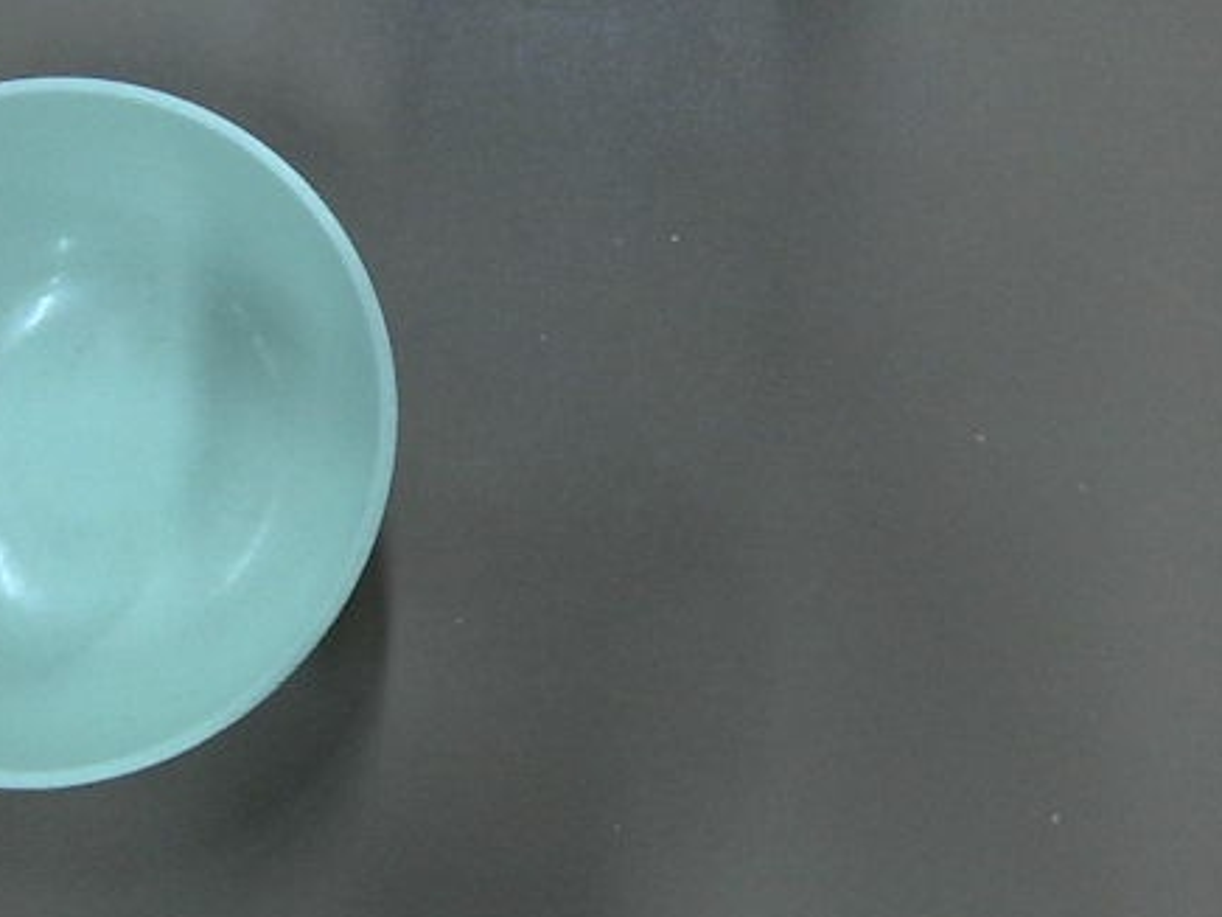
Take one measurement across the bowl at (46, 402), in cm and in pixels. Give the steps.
Physical span ~ 13.4 cm
Edge pixels: (43, 79), (43, 786)
Span in pixels = 786 - 79 = 707 px
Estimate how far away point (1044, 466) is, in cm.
28.8
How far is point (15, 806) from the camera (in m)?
0.290
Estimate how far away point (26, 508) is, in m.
0.292
